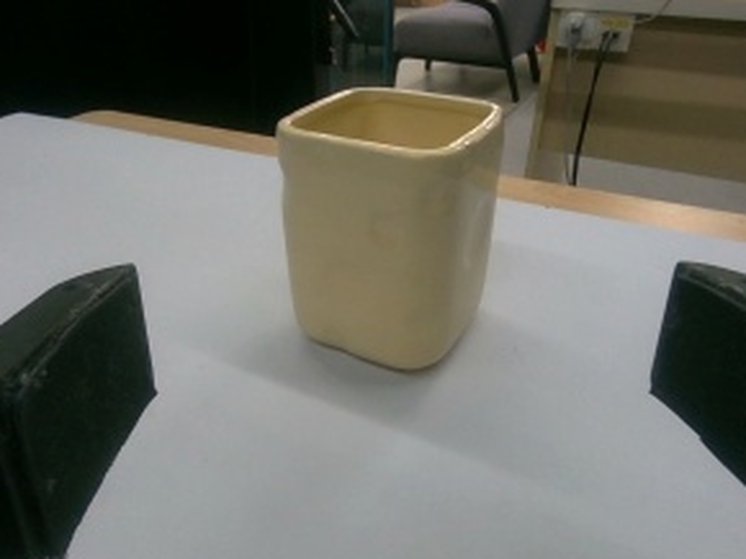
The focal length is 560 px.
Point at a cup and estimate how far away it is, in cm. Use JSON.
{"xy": [392, 153], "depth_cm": 20.8}
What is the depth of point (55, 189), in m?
0.463
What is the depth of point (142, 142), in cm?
55.9
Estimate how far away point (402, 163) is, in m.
0.208
